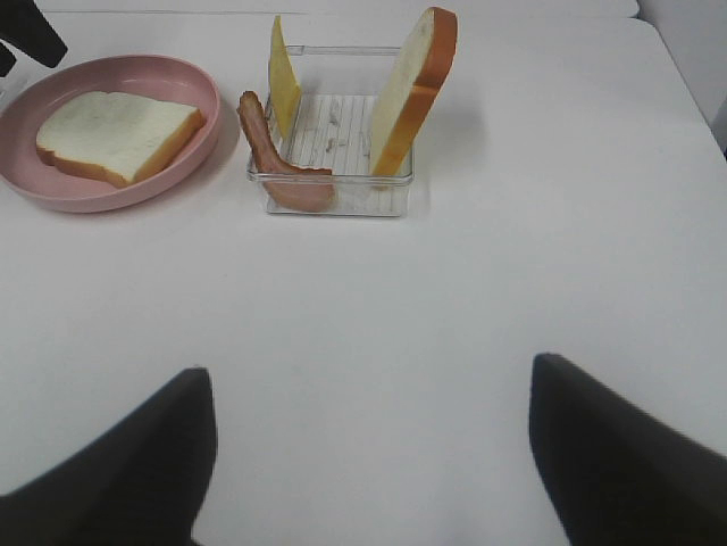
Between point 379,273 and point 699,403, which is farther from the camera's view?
point 379,273

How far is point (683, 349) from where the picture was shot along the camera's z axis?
15.35 inches

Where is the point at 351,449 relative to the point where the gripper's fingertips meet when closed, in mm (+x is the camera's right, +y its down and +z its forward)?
(-8, 91, 232)

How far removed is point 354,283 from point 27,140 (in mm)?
345

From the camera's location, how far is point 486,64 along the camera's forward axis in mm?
613

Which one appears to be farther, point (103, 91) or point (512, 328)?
point (103, 91)

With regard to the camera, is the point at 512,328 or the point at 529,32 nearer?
the point at 512,328

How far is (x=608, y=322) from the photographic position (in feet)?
1.33

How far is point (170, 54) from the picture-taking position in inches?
25.32

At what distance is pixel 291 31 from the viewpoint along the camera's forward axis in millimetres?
667

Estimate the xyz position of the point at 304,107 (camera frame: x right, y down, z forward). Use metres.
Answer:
(-0.059, -0.146, 0.575)

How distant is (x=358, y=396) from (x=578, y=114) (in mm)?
360

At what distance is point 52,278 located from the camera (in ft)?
1.46

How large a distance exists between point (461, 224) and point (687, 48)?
1.073 feet

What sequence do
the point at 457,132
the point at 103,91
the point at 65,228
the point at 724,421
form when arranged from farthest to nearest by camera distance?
the point at 103,91
the point at 457,132
the point at 65,228
the point at 724,421

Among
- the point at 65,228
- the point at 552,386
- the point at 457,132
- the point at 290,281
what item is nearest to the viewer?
the point at 552,386

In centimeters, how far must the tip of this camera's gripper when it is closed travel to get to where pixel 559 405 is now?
3.9

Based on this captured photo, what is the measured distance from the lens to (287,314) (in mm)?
418

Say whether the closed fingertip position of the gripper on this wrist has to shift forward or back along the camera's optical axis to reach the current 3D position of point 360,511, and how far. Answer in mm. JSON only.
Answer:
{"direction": "forward", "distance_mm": 209}

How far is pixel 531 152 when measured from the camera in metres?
0.52

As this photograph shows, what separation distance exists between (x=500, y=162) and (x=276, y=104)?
210 millimetres

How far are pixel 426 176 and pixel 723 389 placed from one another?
272 mm

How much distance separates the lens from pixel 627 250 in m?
0.45

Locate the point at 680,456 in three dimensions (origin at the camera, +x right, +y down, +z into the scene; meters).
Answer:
(0.044, 0.028, 0.079)

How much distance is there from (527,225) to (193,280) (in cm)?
27.1

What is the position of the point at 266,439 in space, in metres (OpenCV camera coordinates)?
(-0.061, 0.118, 0.358)

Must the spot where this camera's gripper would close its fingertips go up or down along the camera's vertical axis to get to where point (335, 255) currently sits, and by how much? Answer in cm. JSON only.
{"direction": "up", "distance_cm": 2.9}
